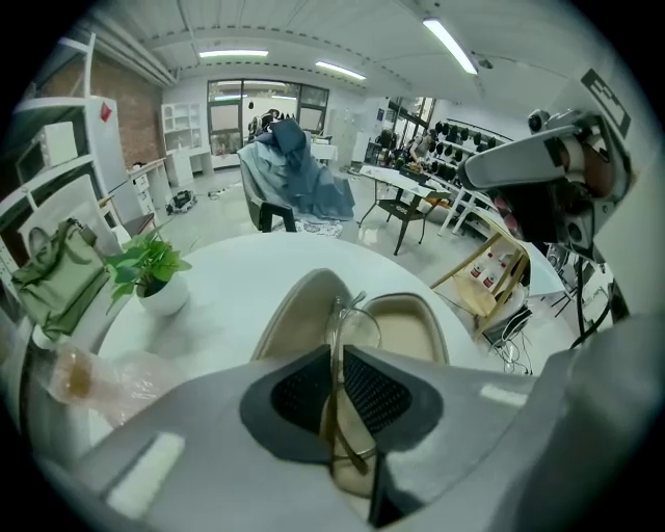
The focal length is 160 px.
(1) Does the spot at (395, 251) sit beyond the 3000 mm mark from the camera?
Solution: No.
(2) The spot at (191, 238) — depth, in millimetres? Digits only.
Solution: 1167
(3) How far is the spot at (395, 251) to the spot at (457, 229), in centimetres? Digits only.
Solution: 159.4
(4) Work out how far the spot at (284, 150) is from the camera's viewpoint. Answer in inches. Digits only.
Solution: 21.8
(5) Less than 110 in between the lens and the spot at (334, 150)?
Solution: Yes.
